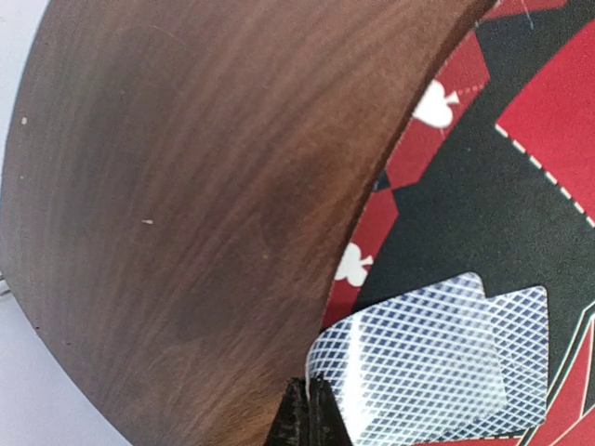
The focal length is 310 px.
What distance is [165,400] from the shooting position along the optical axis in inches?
6.66

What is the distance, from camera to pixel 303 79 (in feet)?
0.32

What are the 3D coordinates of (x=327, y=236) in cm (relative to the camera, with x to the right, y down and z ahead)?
(0.7, 0.2, 10.9)

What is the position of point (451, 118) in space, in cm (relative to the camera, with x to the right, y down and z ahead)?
(4.4, -3.5, 8.4)

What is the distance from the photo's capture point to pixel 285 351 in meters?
0.13

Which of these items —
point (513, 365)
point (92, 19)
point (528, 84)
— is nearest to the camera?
point (528, 84)

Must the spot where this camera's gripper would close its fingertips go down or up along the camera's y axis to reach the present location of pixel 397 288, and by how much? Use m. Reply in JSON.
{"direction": "up", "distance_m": 0.033}

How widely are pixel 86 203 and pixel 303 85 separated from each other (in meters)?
0.14

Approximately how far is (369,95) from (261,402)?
145 millimetres

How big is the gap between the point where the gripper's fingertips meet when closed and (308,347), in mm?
30

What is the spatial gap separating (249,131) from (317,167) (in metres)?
0.03

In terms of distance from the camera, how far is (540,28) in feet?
0.22

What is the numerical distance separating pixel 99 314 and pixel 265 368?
12.2 centimetres

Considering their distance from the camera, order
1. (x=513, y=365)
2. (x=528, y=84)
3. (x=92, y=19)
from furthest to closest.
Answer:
(x=92, y=19) → (x=513, y=365) → (x=528, y=84)

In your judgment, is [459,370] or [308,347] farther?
[308,347]

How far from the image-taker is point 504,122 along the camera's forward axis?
7.9cm

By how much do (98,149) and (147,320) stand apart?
3.76 inches

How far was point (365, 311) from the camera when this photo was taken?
0.349 feet

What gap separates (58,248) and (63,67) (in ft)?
0.40

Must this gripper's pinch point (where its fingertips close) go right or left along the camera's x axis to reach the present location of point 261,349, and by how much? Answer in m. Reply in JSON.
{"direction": "left", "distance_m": 0.021}

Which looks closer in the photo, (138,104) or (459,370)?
(459,370)

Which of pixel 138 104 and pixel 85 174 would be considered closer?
pixel 138 104

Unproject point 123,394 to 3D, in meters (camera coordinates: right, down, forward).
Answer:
(-0.140, 0.124, 0.189)

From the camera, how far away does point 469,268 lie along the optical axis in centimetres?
9.4

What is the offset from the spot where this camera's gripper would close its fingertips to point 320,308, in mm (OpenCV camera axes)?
(4, -23, 23)

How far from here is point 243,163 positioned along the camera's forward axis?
11.1 cm

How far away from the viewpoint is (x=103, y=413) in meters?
0.22
